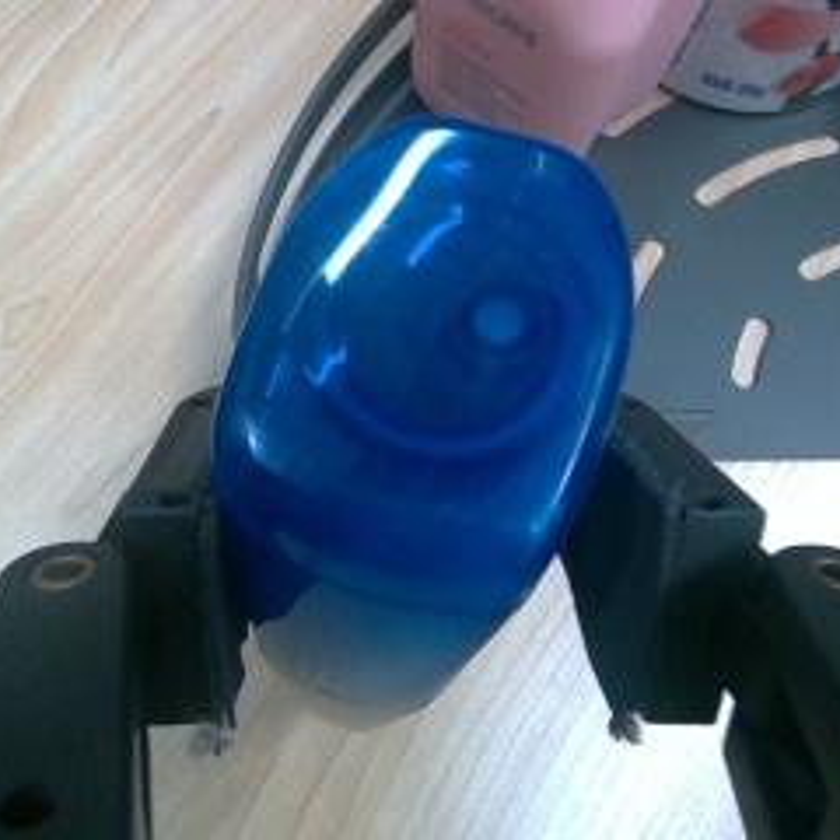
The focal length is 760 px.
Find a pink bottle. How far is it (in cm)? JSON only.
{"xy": [540, 68], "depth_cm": 20.7}
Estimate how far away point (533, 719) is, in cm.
20.5
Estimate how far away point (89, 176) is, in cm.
26.7
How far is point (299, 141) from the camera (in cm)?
22.7
